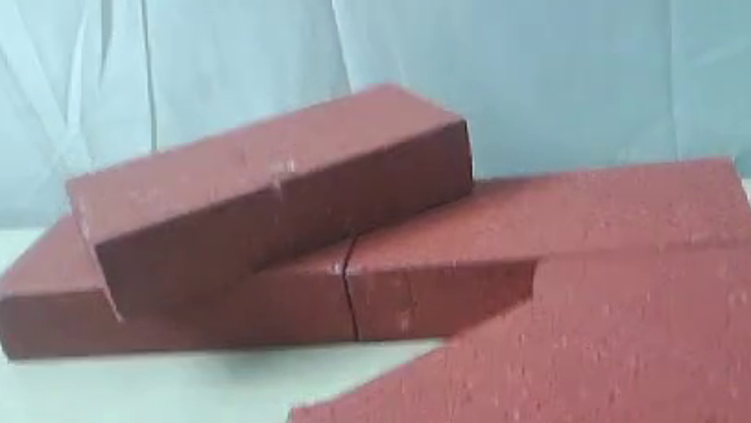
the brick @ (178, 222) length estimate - 23.4 centimeters
